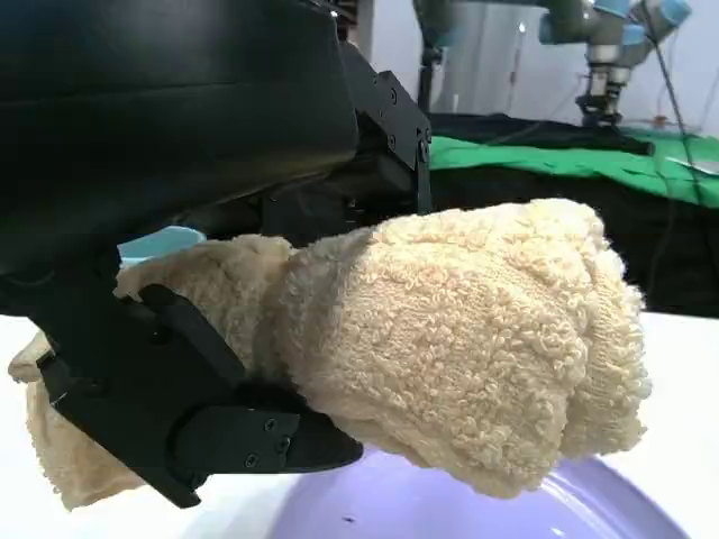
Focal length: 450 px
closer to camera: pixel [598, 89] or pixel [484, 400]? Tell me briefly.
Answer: Pixel [484, 400] is nearer.
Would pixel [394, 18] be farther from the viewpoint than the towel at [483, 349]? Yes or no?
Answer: Yes
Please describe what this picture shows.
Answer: A black robotic gripper holds a beige terry cloth above a purple round dish on a white surface, with robotic equipment and black and green material in the background.
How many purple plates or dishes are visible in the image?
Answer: One
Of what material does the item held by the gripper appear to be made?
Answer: Looped terry fabric
